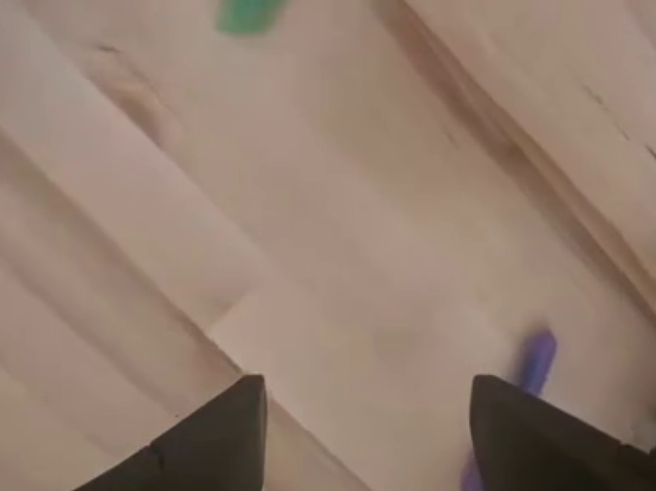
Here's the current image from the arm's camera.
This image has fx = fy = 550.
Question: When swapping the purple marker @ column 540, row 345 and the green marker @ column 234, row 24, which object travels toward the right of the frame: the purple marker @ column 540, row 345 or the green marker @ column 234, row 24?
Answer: the green marker

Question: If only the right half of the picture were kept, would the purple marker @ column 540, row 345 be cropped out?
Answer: no

